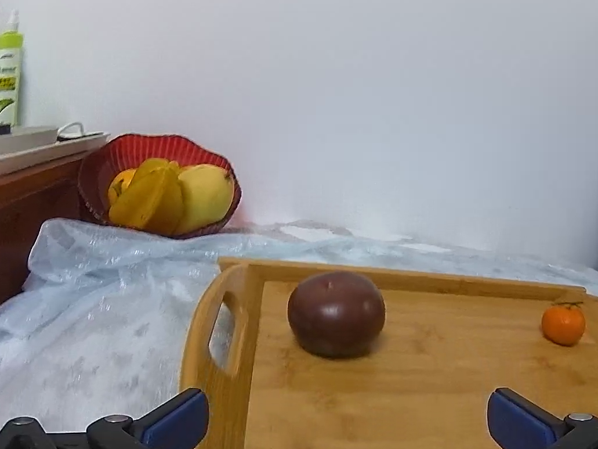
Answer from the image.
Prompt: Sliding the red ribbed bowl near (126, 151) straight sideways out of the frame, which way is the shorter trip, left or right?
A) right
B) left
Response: B

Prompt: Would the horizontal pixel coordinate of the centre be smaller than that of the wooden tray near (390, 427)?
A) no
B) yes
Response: B

